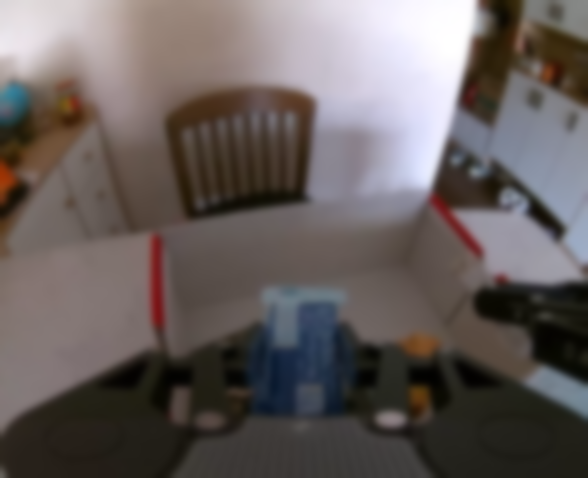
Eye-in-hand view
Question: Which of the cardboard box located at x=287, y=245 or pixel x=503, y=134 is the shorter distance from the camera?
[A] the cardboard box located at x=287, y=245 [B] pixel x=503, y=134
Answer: A

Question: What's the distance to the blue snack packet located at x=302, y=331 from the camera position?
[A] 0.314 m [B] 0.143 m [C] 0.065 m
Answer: B

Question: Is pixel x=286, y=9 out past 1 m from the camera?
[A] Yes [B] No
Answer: B

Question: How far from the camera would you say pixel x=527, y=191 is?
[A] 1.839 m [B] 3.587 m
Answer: A

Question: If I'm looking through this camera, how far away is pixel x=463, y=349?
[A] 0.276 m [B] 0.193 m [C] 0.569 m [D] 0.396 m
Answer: A

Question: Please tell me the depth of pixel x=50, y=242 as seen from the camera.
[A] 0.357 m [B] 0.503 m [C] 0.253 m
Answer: B

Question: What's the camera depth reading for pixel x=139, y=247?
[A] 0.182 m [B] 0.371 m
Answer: B

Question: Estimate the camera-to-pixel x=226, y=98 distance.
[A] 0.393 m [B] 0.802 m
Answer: B

